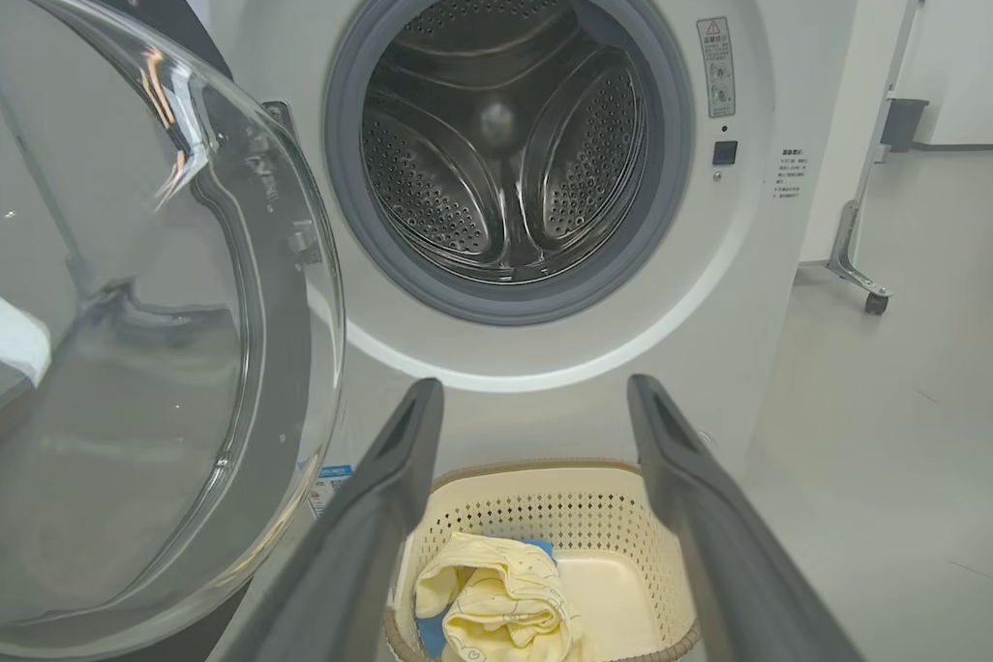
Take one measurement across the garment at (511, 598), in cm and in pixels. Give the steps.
Real size ~ 14.3 cm
Opposite edges: (415, 598), (564, 598)
Apparent size = 564 - 415 = 149 px
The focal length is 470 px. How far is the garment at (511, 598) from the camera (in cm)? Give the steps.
Depth = focal length * real size / apparent size = 470 * 14.3 / 149 = 45.1 cm
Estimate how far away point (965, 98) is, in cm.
266.0
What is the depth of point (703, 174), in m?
0.463
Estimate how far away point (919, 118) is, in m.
2.823
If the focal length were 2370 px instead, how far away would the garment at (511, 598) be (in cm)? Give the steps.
Depth = focal length * real size / apparent size = 2370 * 14.3 / 149 = 227.5 cm
